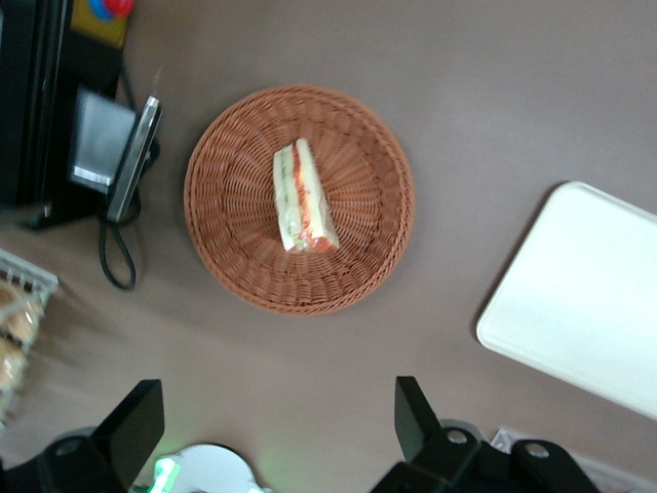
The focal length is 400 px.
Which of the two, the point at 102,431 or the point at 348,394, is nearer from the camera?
the point at 102,431

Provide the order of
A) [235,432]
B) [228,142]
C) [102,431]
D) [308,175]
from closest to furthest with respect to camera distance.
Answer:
1. [102,431]
2. [308,175]
3. [228,142]
4. [235,432]

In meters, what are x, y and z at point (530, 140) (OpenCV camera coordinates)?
(0.263, -0.148, 0.525)

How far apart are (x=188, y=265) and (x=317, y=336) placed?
0.223 meters

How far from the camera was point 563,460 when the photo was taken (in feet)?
0.309

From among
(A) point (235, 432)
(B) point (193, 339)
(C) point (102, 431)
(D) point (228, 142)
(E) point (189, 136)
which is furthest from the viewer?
(A) point (235, 432)

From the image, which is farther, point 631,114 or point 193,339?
point 193,339

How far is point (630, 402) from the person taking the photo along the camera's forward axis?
0.616 m

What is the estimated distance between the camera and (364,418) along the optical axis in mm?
651

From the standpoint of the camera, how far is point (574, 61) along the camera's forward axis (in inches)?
19.61

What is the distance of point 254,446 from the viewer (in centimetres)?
67.6

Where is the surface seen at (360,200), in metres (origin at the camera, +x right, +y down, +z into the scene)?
(0.040, -0.069, 0.539)

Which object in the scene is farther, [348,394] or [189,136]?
[348,394]

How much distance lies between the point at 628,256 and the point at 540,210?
0.144m

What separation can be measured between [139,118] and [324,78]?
23.4 centimetres

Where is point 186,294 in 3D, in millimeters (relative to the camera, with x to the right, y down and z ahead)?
(-222, 65, 606)

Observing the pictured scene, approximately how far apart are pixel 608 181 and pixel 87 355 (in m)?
0.823

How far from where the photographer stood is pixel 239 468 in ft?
2.218

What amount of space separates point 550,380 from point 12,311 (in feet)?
2.694

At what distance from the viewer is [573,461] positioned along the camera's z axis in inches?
3.66

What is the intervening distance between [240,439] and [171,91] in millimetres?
554

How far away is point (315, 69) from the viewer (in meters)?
0.514

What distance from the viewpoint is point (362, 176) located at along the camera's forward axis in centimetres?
53.0
